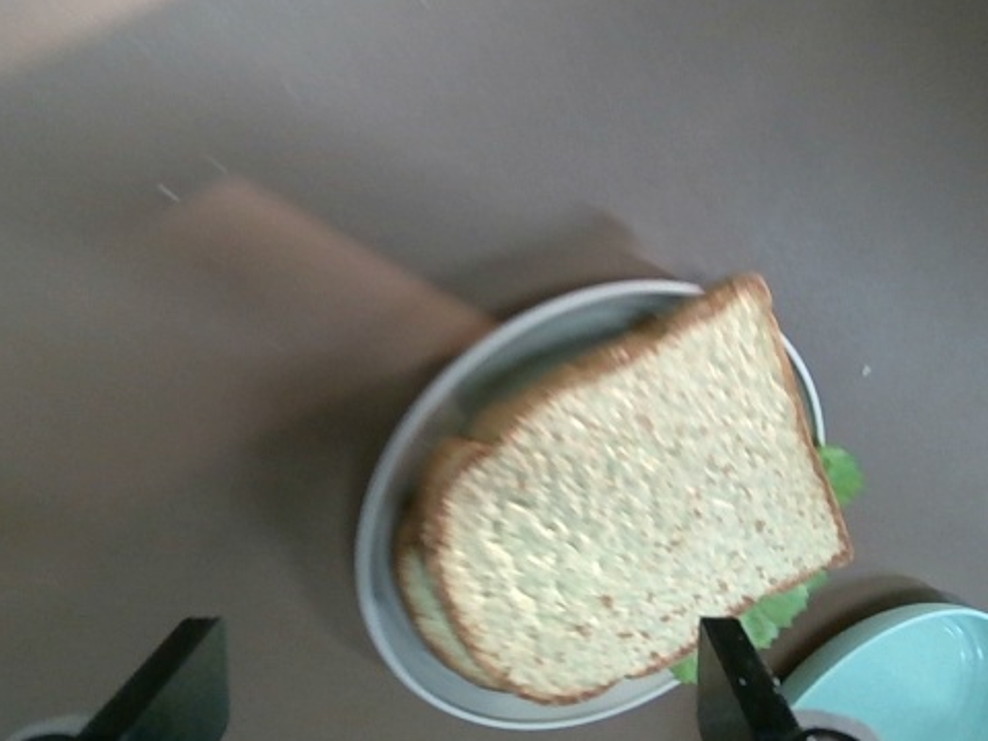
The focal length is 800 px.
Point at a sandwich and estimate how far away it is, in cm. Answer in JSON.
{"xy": [628, 519], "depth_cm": 28.0}
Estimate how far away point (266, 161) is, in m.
0.25
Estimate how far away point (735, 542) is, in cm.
29.9
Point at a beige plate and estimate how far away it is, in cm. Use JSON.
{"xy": [390, 499], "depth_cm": 28.6}
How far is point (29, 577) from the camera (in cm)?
26.8
